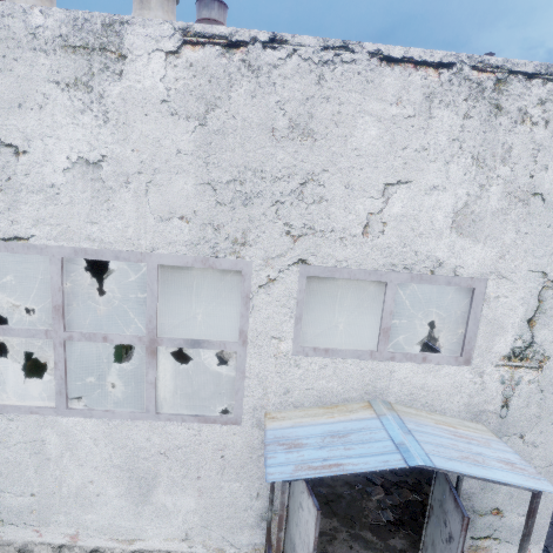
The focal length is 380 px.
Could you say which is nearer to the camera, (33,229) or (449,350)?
(33,229)

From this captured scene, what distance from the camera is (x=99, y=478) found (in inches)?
217

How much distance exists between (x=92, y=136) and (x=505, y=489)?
801 centimetres

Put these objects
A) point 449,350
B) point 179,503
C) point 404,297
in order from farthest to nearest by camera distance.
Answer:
point 404,297, point 449,350, point 179,503

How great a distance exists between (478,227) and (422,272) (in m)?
0.97

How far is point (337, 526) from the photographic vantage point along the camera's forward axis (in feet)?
22.7

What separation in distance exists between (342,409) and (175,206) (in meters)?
3.65

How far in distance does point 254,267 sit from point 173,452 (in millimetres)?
3082

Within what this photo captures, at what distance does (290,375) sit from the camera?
214 inches

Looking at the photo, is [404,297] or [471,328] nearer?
[471,328]

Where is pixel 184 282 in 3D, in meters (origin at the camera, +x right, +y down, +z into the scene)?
(-5.68, 0.44, 23.41)

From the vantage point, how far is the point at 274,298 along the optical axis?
527cm

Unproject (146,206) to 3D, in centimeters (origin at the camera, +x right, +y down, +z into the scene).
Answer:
(-172, -91, 505)

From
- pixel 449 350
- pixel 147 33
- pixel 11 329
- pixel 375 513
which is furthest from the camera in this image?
pixel 449 350

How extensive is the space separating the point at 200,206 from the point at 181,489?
4.28 meters

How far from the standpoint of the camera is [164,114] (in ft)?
16.1

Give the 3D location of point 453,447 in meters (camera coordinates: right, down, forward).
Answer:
(2.21, 2.14, 4.51)

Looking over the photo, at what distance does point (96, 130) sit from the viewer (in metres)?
4.91

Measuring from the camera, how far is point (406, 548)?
6.53m

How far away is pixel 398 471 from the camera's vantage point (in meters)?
8.82

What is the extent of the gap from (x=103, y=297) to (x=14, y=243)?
796cm

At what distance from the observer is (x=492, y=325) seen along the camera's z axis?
545 cm

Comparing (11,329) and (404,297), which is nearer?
(11,329)
